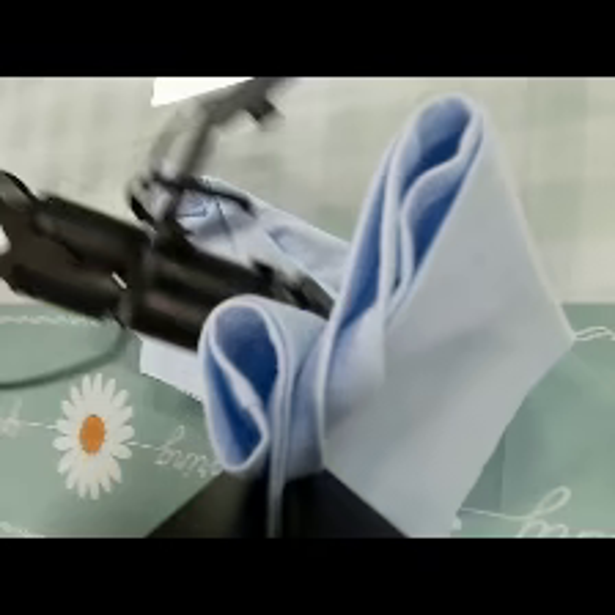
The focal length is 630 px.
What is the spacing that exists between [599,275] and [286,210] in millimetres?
243

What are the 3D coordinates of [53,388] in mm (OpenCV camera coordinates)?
(-228, 50, 673)

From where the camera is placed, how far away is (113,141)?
66.7 centimetres

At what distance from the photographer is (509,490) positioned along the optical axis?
394 mm

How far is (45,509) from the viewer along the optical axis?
25.70 inches

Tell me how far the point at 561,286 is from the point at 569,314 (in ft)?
0.06

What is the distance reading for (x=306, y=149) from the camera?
520 millimetres

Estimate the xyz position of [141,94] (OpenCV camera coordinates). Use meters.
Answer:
(-0.130, -0.255, 0.651)

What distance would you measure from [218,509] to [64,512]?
54.4 centimetres

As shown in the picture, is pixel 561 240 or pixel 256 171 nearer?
pixel 561 240

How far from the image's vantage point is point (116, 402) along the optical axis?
612mm

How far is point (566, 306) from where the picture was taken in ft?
1.27

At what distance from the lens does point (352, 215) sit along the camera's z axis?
1.593 feet

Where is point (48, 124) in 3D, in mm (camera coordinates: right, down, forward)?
(-260, -257, 748)

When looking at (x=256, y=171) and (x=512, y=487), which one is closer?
(x=512, y=487)

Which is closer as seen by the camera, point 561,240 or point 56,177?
point 561,240

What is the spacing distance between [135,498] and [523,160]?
42.4 centimetres

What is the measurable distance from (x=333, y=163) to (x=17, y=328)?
0.42 m

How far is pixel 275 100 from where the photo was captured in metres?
0.55

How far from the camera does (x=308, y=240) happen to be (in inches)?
19.26

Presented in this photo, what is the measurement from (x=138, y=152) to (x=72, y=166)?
0.11m
